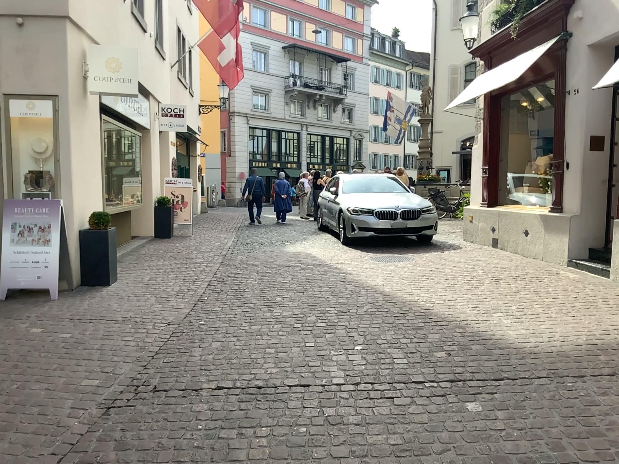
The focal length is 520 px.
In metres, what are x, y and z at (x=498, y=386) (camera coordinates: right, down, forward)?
(1.18, 0.94, 3.14)

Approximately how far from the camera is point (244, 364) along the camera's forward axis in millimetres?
3744

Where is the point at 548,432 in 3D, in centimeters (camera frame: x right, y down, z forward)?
(123, 101, 259)

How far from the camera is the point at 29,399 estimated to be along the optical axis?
321cm

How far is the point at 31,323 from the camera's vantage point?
4.75m

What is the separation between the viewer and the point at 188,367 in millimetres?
3754

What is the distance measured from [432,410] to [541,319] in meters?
2.05

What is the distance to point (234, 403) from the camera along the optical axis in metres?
3.12

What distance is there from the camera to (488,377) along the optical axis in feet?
10.8

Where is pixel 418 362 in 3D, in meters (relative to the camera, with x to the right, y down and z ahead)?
(0.80, 0.91, 3.62)

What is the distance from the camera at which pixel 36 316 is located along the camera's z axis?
16.4 ft

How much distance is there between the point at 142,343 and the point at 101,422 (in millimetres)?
1409

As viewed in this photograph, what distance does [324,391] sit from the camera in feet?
10.6

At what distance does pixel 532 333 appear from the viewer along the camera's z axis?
4082 millimetres

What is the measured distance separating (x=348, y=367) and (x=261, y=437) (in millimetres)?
1059
